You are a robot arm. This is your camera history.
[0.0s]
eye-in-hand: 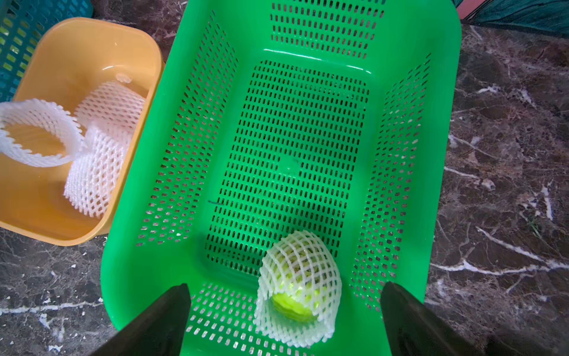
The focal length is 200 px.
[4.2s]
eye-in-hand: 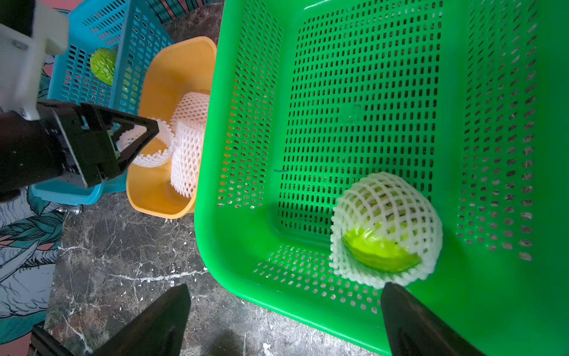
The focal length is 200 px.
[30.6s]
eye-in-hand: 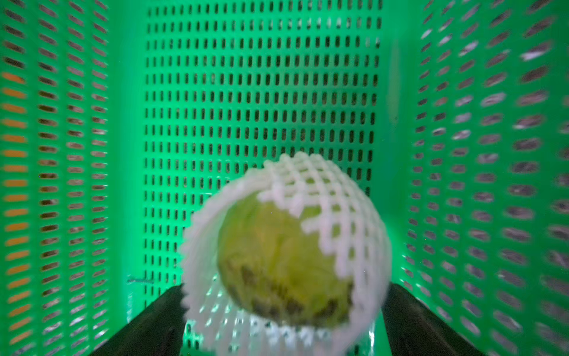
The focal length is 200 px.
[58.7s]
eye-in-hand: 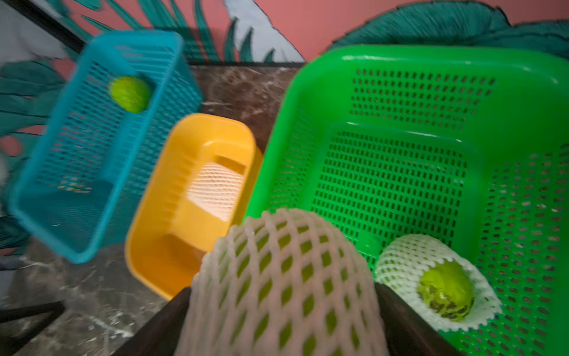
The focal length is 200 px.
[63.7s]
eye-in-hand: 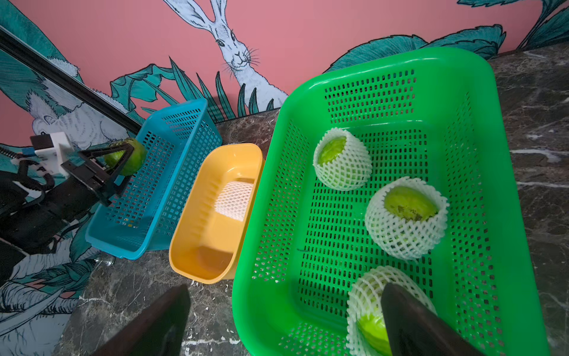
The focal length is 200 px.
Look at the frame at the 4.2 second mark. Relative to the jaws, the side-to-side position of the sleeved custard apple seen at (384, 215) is 7.2 centimetres right.
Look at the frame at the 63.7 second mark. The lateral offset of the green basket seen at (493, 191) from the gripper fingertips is 18.4 centimetres right.
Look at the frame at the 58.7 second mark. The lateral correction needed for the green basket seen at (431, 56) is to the right.
